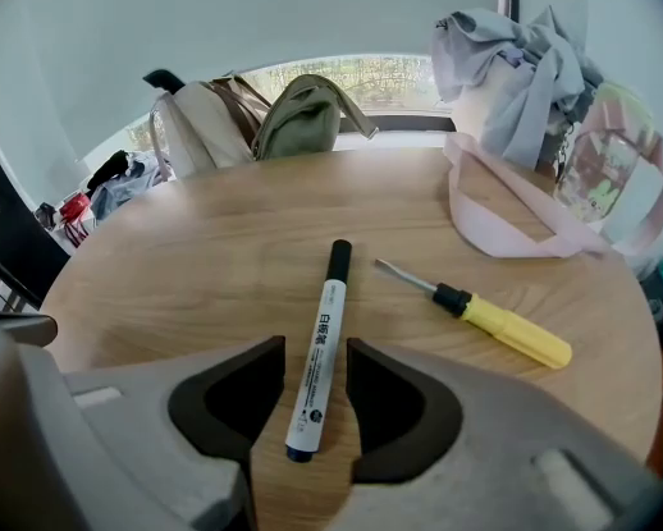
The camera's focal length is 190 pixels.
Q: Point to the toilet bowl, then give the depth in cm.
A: This photo doesn't show any toilet bowl.
Q: Is point column 277, row 245 nearer the camera than point column 237, row 339, or is it the reverse? Answer in a sentence.
A: Point column 237, row 339 is closest.
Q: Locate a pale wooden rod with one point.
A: The camera can't see the pale wooden rod from here.
Q: What's the distance to the printed marker from the camera position? Round it. Answer in a sentence.
A: Its depth is about 12 cm.
